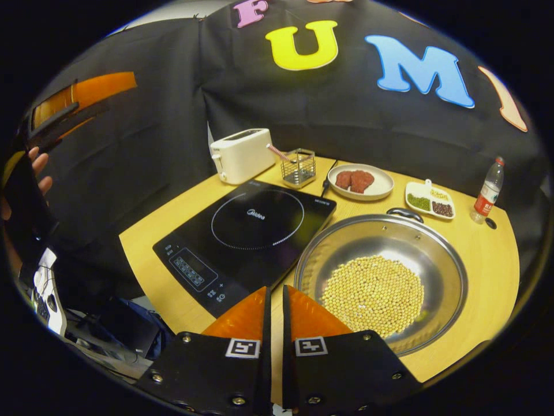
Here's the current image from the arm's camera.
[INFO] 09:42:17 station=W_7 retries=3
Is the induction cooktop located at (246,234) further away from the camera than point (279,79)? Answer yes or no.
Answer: No.
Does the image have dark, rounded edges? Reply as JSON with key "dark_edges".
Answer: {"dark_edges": true}
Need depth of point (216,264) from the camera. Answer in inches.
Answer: Point (216,264) sits about 11.7 inches away.
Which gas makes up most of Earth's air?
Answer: Nitrogen makes up most of Earth's air.
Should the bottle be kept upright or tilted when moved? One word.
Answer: Upright
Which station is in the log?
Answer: The station in the log is W_7.
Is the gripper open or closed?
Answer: The gripper is nearly closed, with only a narrow gap between its fingers.
